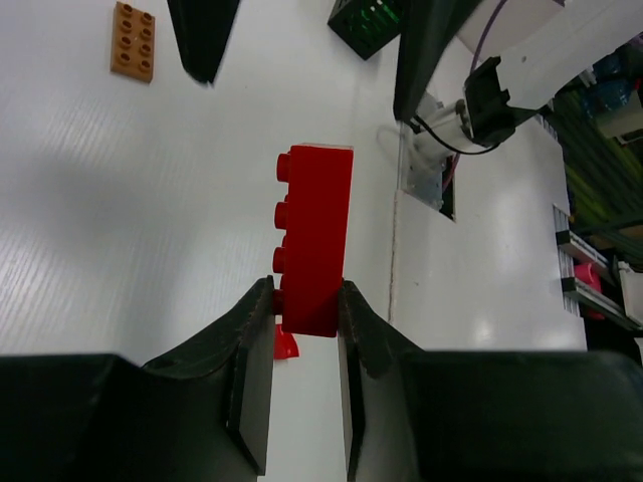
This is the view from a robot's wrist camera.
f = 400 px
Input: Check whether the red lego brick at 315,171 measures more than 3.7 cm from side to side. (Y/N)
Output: N
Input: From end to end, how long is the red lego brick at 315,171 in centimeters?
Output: 6.4 cm
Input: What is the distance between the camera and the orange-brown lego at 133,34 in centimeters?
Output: 33.6 cm
